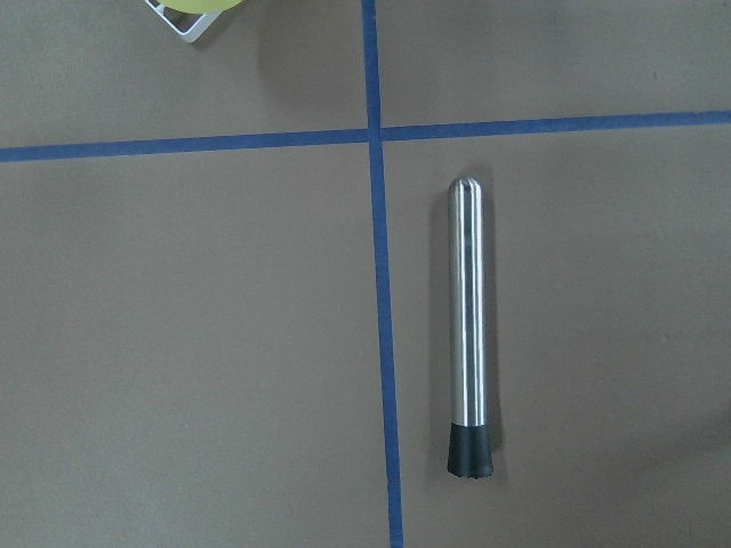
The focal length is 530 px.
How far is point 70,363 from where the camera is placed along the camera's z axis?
387 millimetres

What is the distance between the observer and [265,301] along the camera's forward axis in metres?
0.388

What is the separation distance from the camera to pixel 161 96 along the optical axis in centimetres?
38.1

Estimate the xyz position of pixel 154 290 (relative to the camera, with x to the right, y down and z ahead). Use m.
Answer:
(-0.154, 0.010, 0.386)

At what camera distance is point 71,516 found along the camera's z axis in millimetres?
392

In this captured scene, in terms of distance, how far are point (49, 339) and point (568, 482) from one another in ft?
1.301

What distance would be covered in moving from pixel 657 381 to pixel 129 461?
1.295 feet

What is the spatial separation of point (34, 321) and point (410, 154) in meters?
0.299

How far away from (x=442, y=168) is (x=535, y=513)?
0.871 feet

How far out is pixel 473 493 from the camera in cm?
39.5

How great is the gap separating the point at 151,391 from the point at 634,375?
14.03 inches

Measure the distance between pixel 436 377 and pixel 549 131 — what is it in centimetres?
19.7

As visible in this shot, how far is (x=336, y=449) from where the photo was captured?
39.2 centimetres

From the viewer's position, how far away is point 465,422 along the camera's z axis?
373mm

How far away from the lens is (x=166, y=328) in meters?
0.387

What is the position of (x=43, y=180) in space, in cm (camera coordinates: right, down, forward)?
(-23.2, -6.9, 38.2)

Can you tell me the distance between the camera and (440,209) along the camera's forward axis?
387 millimetres

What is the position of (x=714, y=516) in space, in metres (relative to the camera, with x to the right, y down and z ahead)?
(0.263, 0.181, 0.399)
